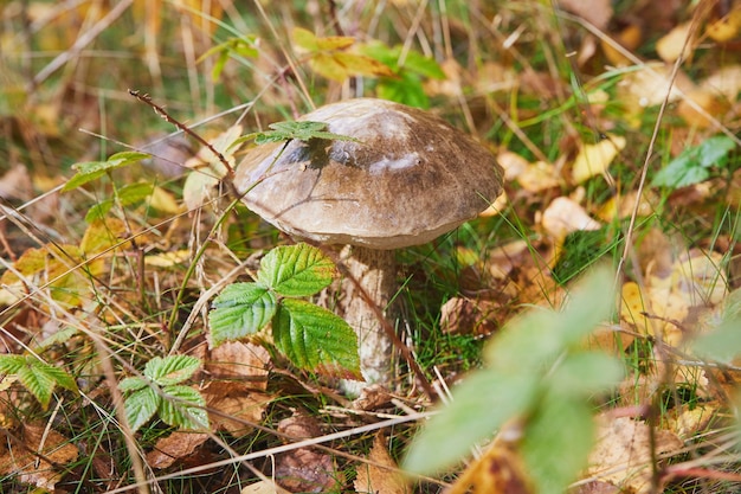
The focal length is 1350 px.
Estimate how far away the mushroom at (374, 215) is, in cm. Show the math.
Edges: (257, 146), (385, 382)
Actual span ~ 9.4 cm
Span in the image = sqrt((385 - 257)**2 + (382 - 146)**2) = 268 px
Distance = focal length * actual span / span in the image = 1350 * 9.4 / 268 = 47.4 cm
